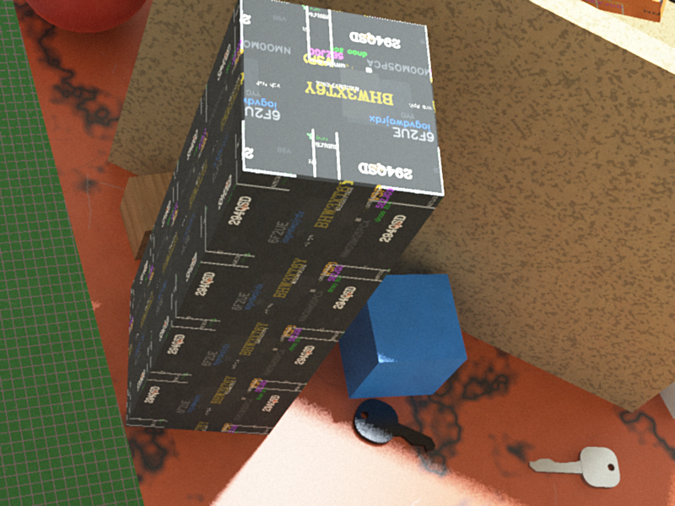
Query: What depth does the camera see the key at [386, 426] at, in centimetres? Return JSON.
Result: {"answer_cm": 60.4}
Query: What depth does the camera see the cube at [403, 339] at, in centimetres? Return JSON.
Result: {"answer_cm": 58.1}
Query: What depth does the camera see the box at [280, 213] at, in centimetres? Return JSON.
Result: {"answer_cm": 40.8}
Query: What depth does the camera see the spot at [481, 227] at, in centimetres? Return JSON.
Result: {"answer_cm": 57.4}
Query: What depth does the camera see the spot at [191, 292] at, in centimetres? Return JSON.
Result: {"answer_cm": 45.4}
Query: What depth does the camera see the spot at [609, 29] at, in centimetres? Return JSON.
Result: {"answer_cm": 46.5}
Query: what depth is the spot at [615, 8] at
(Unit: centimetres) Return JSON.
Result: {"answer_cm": 64.2}
